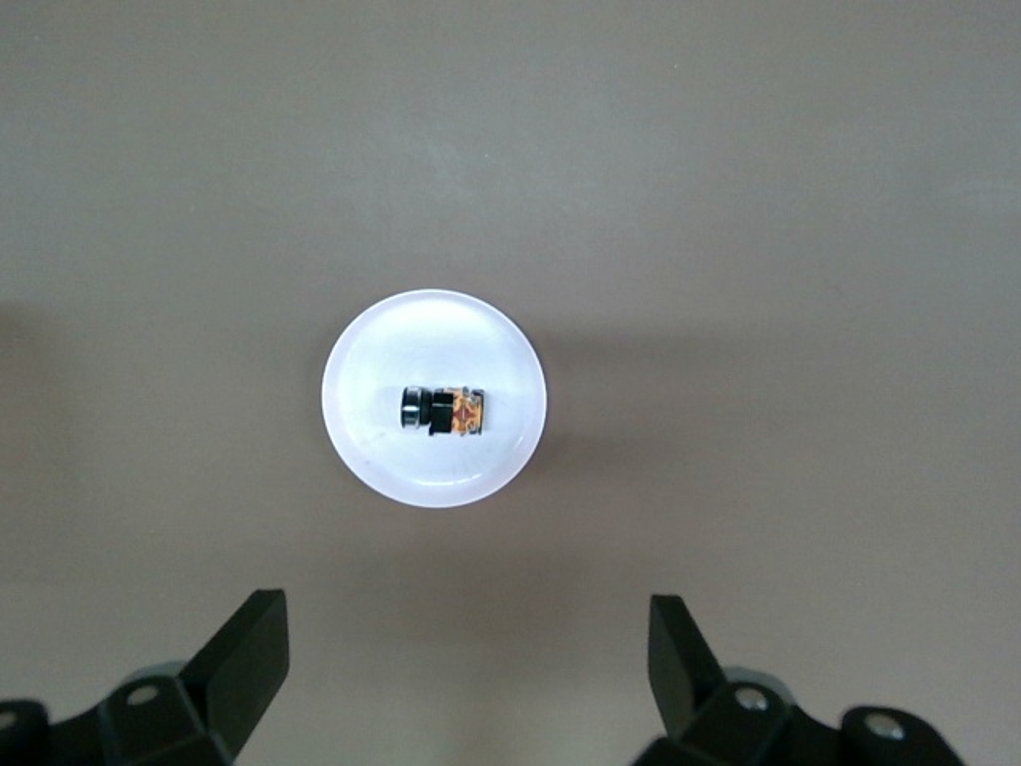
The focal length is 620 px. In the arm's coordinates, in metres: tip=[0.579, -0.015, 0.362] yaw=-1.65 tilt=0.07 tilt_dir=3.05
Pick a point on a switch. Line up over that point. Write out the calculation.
Switch: at (447, 410)
Going straight down, the gripper lands at: (497, 375)
Gap right in the picture ≈ -0.040 m
Gap up in the picture ≈ -0.024 m
Picture right, in the arm's axes = (cos(yaw), sin(yaw)) = (cos(-1.65), sin(-1.65)) = (-0.079, -0.997)
Picture up, in the arm's axes = (-sin(yaw), cos(yaw)) = (0.997, -0.079)
Move = gap right × picture right + gap up × picture up = -0.040 × (-0.079, -0.997) + (-0.024) × (0.997, -0.079) = (-0.021, 0.042) m
Goal = tip + move = (0.579, -0.015) + (-0.021, 0.042) = (0.558, 0.027) m
Length of the move = √((-0.021)² + 0.042²) = 0.047 m
Already lined up (within 0.02 m)? 0.047 ≥ 0.02, so no
